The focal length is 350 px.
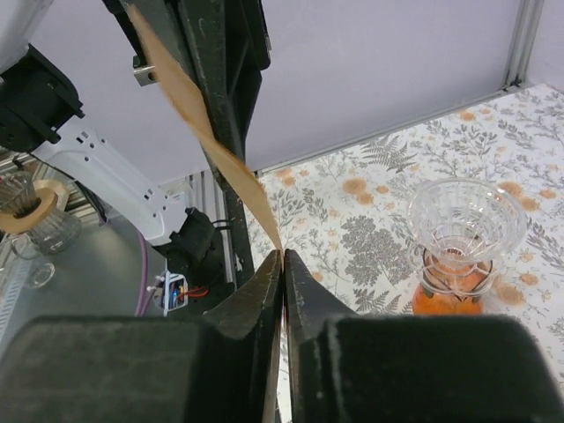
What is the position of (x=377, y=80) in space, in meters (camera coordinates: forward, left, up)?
(0.758, -0.203, 0.297)

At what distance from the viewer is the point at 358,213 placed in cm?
63.6

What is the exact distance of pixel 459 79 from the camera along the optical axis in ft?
2.611

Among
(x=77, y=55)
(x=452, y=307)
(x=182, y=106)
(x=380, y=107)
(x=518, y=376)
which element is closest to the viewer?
(x=518, y=376)

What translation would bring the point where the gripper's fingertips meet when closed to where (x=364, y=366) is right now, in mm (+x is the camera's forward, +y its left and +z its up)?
(-115, -10, 4)

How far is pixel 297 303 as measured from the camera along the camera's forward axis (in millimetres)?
84

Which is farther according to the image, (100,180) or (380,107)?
(380,107)

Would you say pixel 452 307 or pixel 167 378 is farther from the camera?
pixel 452 307

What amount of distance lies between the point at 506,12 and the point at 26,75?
85.0cm

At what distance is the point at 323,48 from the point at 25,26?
52.3cm

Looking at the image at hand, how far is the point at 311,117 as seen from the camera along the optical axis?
79.4cm

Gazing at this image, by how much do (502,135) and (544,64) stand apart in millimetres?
216

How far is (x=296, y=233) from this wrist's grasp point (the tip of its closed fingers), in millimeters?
493

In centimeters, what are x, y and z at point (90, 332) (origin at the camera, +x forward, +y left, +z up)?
(3.3, 1.9, -1.1)

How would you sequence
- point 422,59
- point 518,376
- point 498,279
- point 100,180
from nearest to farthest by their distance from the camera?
1. point 518,376
2. point 100,180
3. point 498,279
4. point 422,59

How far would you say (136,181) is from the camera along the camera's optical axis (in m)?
0.461

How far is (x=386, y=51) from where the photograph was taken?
71.6cm

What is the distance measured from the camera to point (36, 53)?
37.4cm

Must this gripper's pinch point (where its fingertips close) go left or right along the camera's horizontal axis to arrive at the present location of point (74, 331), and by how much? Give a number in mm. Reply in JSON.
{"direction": "left", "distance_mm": 18}

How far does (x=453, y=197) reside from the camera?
37.2 cm

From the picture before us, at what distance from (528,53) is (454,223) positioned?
0.628m

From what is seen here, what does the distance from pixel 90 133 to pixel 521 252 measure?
2.023 feet

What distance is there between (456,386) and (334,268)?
1.811ft

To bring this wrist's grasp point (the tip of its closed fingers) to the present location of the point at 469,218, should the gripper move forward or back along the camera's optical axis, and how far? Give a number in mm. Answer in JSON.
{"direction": "forward", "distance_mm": 222}

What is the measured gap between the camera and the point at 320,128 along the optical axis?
81.8 cm

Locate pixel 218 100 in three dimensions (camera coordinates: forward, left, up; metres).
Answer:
(0.147, 0.028, 0.049)

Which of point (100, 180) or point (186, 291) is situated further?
point (186, 291)
